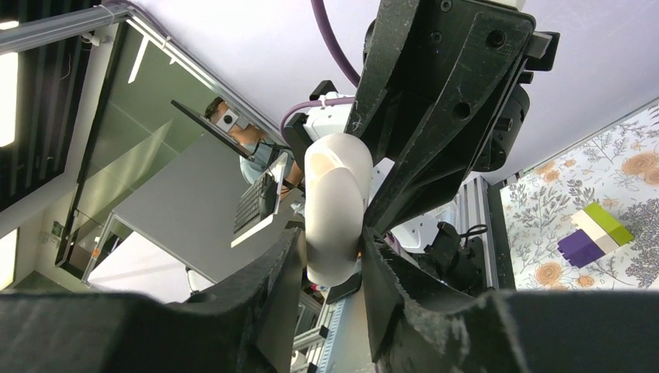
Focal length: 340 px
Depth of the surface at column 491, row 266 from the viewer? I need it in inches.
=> Maybe 24.3 inches.
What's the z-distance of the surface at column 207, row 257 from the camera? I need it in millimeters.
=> Close to 2336 millimeters.
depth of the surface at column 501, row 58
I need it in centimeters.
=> Looks like 14.1 centimeters.
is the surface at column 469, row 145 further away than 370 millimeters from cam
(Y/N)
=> N
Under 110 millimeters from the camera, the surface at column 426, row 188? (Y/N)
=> N
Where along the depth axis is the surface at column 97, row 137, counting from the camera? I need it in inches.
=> 134.5 inches or so.
